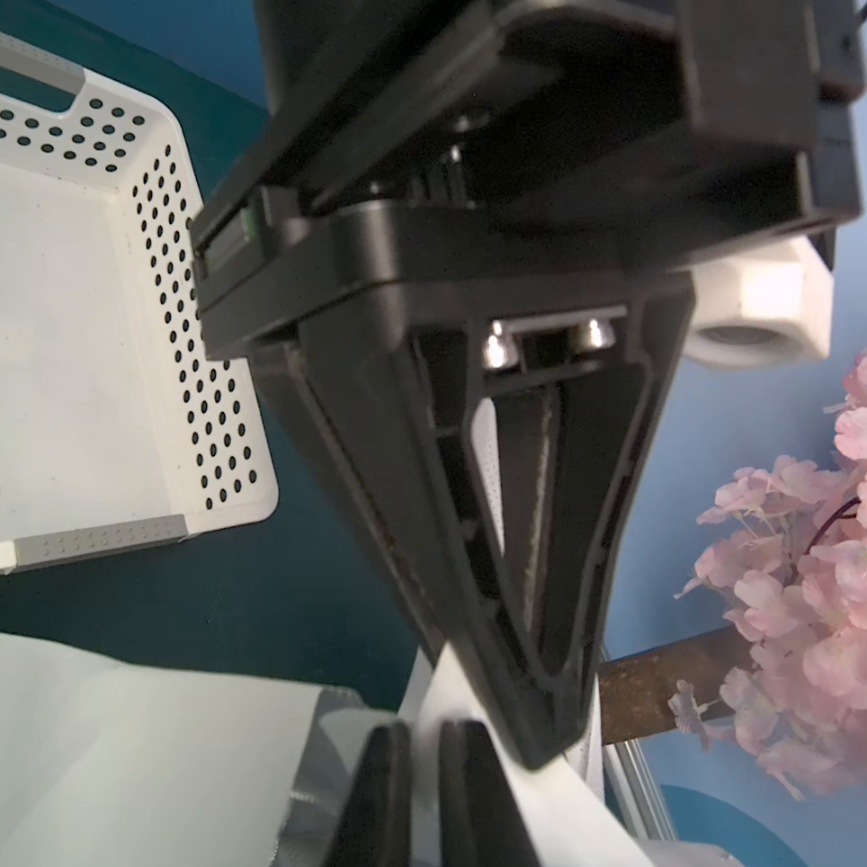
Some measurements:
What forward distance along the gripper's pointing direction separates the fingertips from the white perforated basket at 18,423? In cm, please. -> 26.0 cm
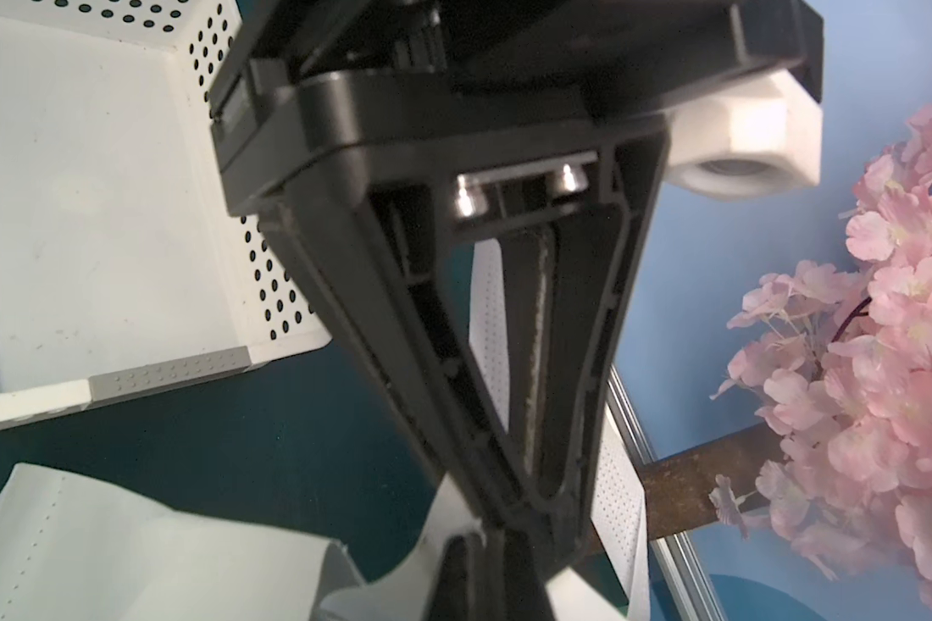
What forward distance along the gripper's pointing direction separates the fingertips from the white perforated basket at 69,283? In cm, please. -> 24.6 cm
